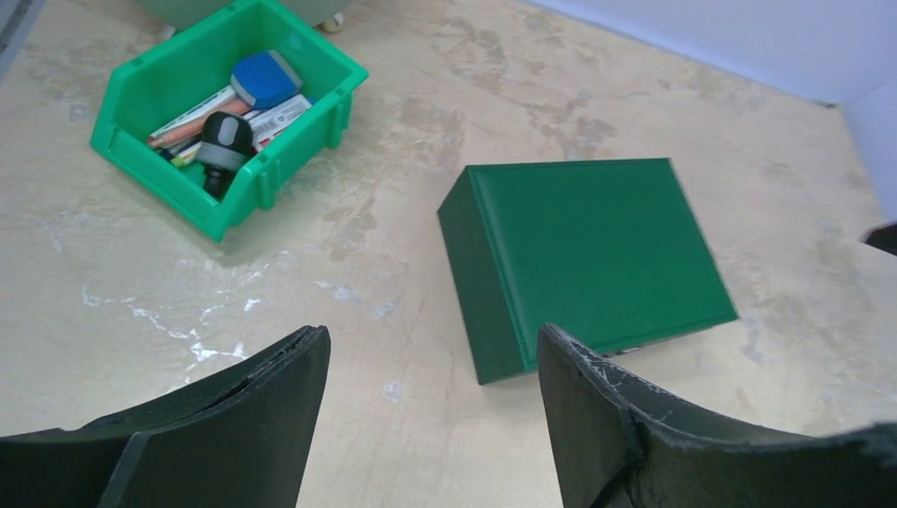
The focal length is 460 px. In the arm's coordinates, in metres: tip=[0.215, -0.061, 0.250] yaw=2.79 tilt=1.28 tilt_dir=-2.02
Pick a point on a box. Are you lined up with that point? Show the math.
Box: pixel (578, 249)
Where the gripper would land if lowered straight down: (347, 412)
Offset right in the picture ≈ 0.164 m
Offset up in the picture ≈ 0.124 m
Picture right, in the arm's axes = (cos(yaw), sin(yaw)) = (cos(2.79), sin(2.79)) = (-0.939, 0.344)
Picture up, in the arm's axes = (-sin(yaw), cos(yaw)) = (-0.344, -0.939)
Move = offset right · picture right + offset up · picture up = 0.164 · (-0.939, 0.344) + 0.124 · (-0.344, -0.939) = (-0.197, -0.060) m
Target = tip + move = (0.215, -0.061) + (-0.197, -0.060) = (0.018, -0.121) m
Length of the move = √((-0.197)² + (-0.060)²) = 0.206 m
Lined up (within 0.02 m)? 0.206 ≥ 0.02, so no
